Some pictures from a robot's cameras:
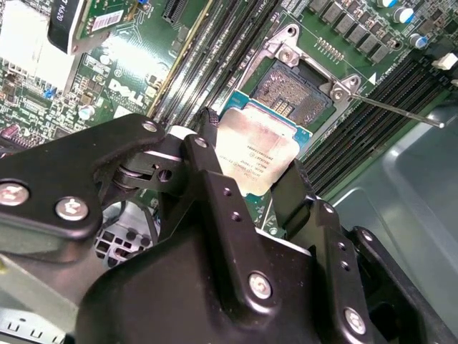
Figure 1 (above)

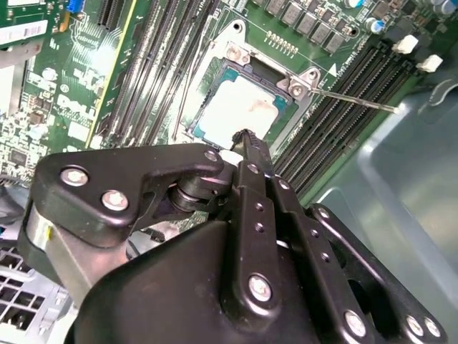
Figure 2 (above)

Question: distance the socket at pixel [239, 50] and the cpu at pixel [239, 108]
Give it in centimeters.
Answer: 3.6 cm.

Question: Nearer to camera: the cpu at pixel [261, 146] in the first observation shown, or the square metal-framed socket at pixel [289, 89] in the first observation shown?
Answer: The cpu.

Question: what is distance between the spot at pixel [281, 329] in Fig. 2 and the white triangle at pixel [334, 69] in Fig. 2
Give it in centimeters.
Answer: 16.6 cm.

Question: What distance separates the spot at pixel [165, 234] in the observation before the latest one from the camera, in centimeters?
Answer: 10.2 cm.

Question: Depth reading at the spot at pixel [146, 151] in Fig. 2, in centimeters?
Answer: 9.9 cm.

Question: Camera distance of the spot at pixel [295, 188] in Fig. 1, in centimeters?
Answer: 14.2 cm.

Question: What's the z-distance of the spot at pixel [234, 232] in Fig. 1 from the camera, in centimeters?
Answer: 7.5 cm.

